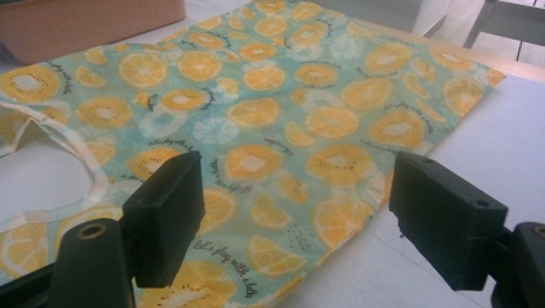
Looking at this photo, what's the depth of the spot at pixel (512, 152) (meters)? 0.237 meters.
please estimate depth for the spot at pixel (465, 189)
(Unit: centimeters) 7.3 centimeters.
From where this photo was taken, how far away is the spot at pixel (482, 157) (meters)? 0.231 meters.
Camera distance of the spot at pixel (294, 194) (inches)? 7.7 inches.
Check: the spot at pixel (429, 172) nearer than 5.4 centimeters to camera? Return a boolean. False
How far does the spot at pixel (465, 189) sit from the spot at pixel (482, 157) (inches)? 7.9 inches.
